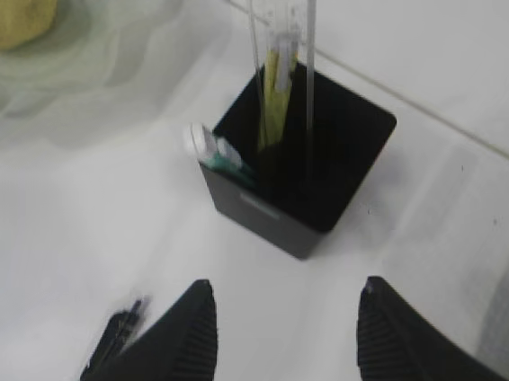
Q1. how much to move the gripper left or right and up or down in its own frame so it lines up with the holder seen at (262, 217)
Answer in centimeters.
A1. 1 to the left; 3 down

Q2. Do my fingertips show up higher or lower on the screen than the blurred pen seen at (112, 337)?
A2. higher

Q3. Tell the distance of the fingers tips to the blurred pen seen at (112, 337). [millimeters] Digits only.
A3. 192

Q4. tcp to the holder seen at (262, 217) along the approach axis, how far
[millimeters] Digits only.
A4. 111

